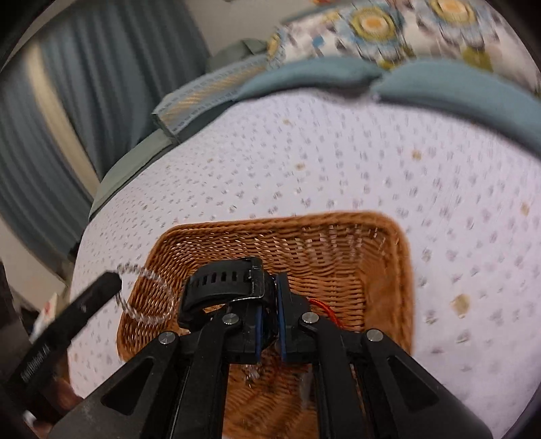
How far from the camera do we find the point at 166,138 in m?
1.136

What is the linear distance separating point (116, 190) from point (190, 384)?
121.8 cm

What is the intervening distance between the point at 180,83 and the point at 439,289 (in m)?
2.339

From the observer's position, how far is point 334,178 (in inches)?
12.60

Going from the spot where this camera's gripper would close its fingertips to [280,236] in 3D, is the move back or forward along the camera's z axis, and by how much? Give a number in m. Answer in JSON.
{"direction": "forward", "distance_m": 0.067}

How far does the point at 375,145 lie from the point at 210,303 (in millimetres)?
377

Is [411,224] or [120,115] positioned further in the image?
[120,115]

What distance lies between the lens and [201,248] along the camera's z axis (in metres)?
0.254

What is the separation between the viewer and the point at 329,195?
0.961 ft

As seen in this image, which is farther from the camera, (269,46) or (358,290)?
(269,46)

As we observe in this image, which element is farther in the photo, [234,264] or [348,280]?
[348,280]

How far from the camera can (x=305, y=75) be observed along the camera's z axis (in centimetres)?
49.7

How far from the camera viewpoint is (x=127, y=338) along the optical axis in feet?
0.582

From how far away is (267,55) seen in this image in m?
0.837

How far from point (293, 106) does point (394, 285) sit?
1.875ft

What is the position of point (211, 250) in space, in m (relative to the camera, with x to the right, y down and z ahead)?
(-0.071, 0.031, 0.248)

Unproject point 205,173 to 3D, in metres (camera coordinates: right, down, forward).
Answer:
(-0.156, -0.126, 0.478)

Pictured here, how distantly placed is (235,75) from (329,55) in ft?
1.819

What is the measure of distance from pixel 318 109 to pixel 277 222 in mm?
442

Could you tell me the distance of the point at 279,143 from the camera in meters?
0.461

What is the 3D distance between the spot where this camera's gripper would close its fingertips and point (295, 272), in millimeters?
85

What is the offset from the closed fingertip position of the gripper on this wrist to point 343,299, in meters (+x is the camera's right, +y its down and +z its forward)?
(0.066, 0.031, 0.043)

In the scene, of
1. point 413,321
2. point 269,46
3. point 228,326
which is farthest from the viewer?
point 269,46

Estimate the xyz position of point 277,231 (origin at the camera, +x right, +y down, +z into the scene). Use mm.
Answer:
(8, 6, 195)

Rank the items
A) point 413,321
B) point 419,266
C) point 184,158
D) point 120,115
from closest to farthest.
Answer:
point 413,321
point 419,266
point 184,158
point 120,115

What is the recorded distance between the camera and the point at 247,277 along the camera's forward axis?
0.094 m

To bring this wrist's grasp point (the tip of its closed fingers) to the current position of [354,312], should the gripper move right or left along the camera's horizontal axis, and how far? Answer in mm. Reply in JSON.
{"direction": "right", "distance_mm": 74}
